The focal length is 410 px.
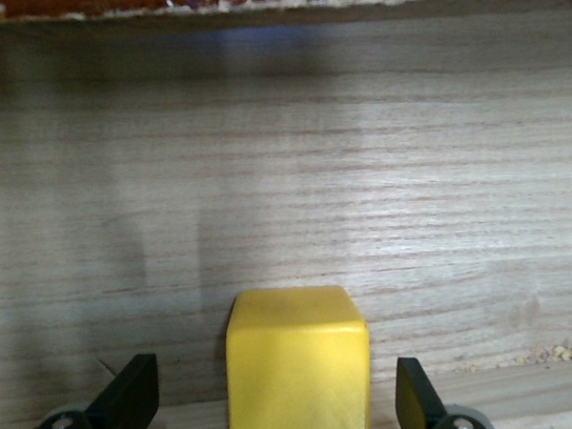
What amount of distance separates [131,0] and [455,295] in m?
0.173

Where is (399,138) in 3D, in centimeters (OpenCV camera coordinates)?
(5.1, -3.4, 18.0)

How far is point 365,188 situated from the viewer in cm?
18.2

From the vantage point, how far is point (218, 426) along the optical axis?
0.565ft

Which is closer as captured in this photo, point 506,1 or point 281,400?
point 506,1

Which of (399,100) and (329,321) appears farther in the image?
(399,100)

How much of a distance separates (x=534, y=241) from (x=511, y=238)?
0.47 inches

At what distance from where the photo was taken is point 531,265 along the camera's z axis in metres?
0.188

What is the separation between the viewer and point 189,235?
182mm

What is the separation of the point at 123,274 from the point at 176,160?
0.056m

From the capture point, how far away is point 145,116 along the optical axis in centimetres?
17.6

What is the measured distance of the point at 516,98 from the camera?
0.180m

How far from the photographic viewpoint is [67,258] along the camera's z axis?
181mm

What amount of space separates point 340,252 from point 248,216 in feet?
0.146

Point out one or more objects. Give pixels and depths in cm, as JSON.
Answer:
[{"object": "block", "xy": [298, 370], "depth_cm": 13.9}, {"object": "drawer", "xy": [284, 154], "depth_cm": 18.0}]

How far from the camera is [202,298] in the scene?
184 mm

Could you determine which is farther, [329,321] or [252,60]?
[252,60]

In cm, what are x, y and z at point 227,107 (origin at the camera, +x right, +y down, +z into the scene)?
(-2.5, -4.6, 17.7)
